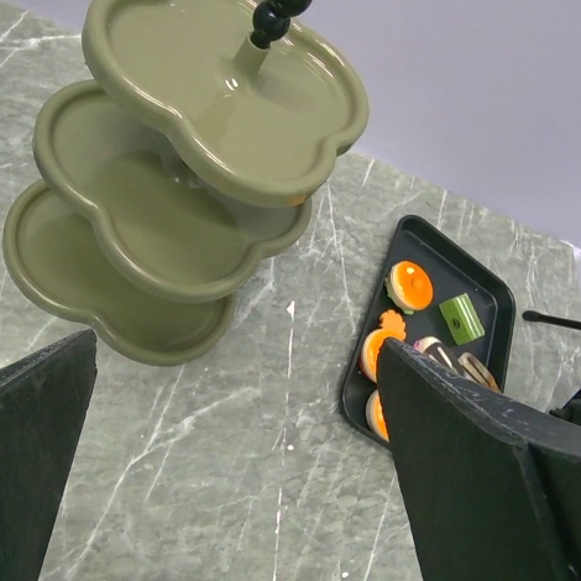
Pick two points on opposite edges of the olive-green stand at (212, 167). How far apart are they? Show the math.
True size ≈ 23.5 cm
Opposite edges: (69, 86), (308, 222)
Apparent size = √((308 - 69)² + (222 - 86)²) = 275 px
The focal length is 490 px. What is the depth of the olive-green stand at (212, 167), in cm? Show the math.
Depth = focal length · true size / apparent size = 490 · 23.5 / 275 = 41.9 cm
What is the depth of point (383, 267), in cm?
66.9
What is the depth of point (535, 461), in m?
0.07
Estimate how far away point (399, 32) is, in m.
0.57
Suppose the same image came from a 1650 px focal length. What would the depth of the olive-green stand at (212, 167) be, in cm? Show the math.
Depth = focal length · true size / apparent size = 1650 · 23.5 / 275 = 141.0 cm
